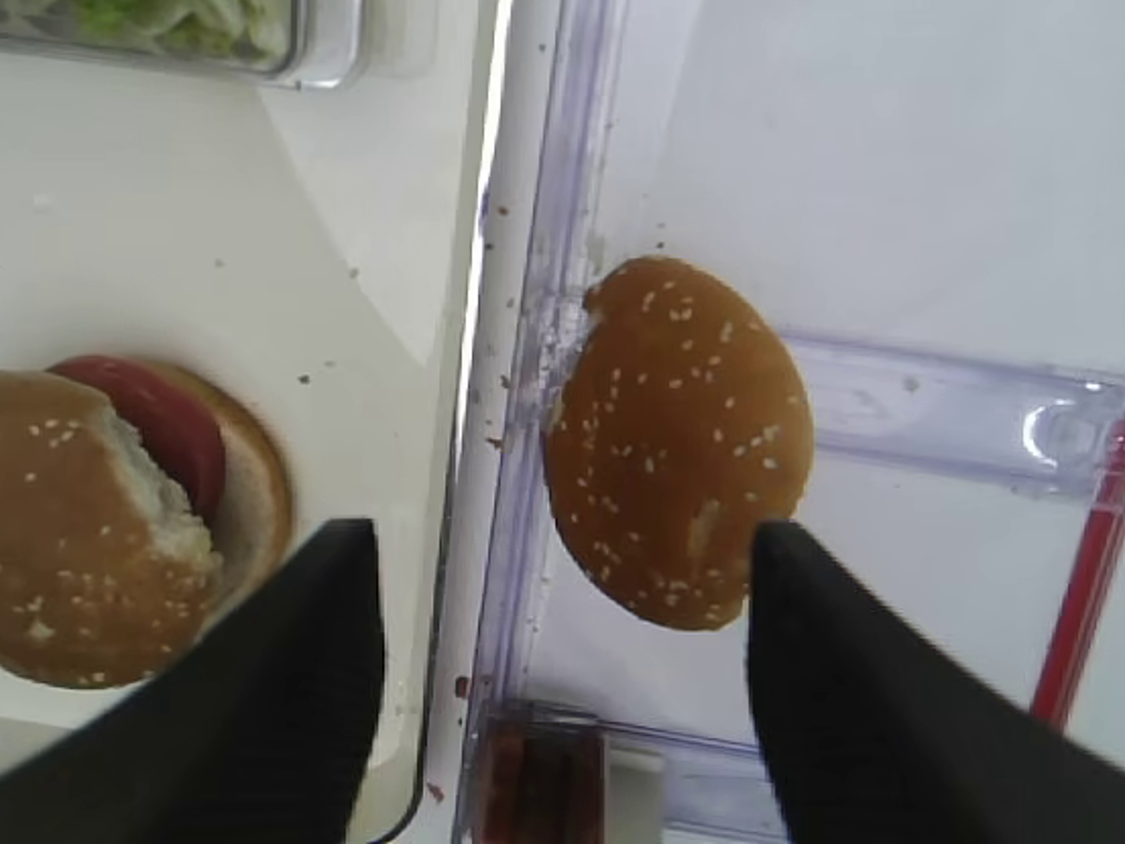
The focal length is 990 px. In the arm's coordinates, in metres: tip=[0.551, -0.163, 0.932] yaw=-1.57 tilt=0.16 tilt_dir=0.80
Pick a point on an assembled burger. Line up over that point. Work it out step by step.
Assembled burger: at (82, 519)
Spot straight below the gripper: (616, 348)
Offset right in the image ≈ -0.125 m
Offset up in the image ≈ -0.045 m
Image right, in the arm's axes = (cos(yaw), sin(yaw)) = (cos(-1.57), sin(-1.57)) = (0.001, -1.000)
Image up, in the arm's axes = (-sin(yaw), cos(yaw)) = (1.000, 0.001)
Move = offset right × image right + offset up × image up = -0.125 × (0.001, -1.000) + (-0.045) × (1.000, 0.001) = (-0.045, 0.125) m
Target = tip + move = (0.551, -0.163) + (-0.045, 0.125) = (0.506, -0.038) m
Distance to move = √((-0.045)² + 0.125²) = 0.133 m
Lined up to begin with (within 0.02 m)? 0.133 ≥ 0.02, so no
